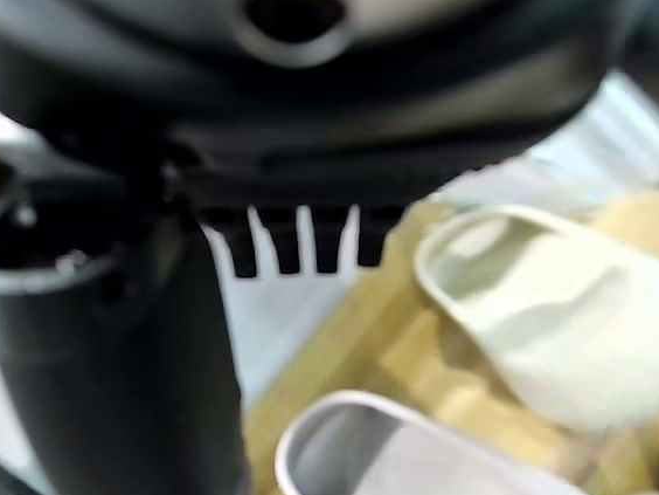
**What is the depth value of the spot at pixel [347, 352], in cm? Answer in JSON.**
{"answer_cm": 35.1}

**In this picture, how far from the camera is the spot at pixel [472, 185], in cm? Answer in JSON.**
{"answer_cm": 38.5}

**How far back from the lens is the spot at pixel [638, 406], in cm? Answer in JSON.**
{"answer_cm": 14.4}

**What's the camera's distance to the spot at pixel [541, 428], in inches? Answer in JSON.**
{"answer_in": 6.9}

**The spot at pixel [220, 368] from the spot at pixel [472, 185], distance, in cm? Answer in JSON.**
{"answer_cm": 36.7}

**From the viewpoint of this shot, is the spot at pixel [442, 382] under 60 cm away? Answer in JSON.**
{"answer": true}

